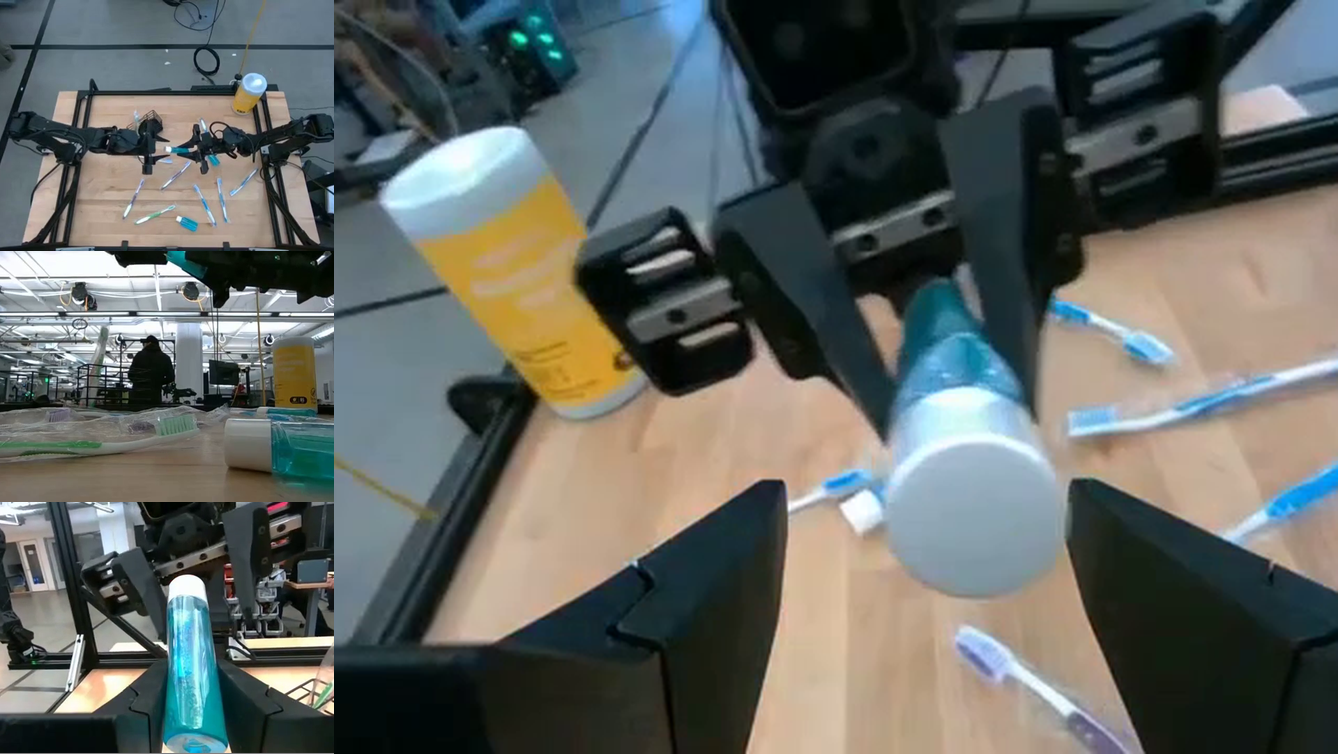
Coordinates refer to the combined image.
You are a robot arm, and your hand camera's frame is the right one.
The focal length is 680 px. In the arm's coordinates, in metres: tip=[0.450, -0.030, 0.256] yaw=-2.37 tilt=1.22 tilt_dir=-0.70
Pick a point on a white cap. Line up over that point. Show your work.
White cap: pixel (971, 492)
Where the gripper would land: (922, 502)
Error right in the image ~ 0.009 m
Error up in the image ~ -0.016 m
Image right, in the arm's axes = (cos(yaw), sin(yaw)) = (cos(-2.37), sin(-2.37)) = (-0.717, -0.697)
Image up, in the arm's axes = (-sin(yaw), cos(yaw)) = (0.697, -0.717)
Move = error right * image right + error up * image up = 0.009 * (-0.717, -0.697) + (-0.016) * (0.697, -0.717) = (-0.018, 0.005) m
New position = tip + move = (0.450, -0.030) + (-0.018, 0.005) = (0.432, -0.025) m
Distance to move = sqrt((-0.018)**2 + 0.005**2) = 0.019 m
Lined up before the move (within 0.02 m)? 0.019 < 0.02, so yes
